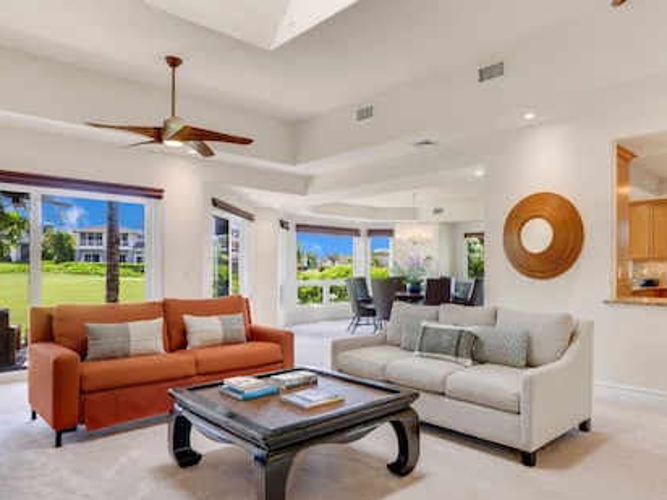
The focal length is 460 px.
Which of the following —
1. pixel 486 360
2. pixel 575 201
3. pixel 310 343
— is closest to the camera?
pixel 486 360

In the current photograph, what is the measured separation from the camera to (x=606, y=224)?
13.1 ft

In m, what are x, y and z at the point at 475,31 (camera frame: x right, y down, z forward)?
(1.20, -1.83, 3.81)

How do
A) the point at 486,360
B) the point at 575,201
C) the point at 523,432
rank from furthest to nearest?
the point at 575,201, the point at 486,360, the point at 523,432

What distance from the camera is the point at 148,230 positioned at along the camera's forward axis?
620cm

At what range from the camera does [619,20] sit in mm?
3349

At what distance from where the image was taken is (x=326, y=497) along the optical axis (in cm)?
241

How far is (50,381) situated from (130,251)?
116 inches

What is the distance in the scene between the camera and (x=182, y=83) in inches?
213

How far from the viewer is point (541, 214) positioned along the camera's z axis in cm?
443

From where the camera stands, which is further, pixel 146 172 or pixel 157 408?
pixel 146 172

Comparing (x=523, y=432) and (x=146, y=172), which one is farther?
(x=146, y=172)

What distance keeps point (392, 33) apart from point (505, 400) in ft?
10.1

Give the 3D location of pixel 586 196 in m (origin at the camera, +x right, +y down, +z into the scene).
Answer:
(2.43, -0.51, 4.14)

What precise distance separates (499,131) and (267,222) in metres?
5.08

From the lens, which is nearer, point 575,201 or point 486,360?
point 486,360

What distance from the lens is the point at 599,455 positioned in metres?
2.70

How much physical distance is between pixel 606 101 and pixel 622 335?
210cm

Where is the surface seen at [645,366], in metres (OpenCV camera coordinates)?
(2.75, 1.03, 3.68)

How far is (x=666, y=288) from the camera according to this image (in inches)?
260

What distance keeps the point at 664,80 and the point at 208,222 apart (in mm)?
5436

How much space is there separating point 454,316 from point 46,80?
4.47m

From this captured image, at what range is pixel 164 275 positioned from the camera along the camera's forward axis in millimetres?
6063
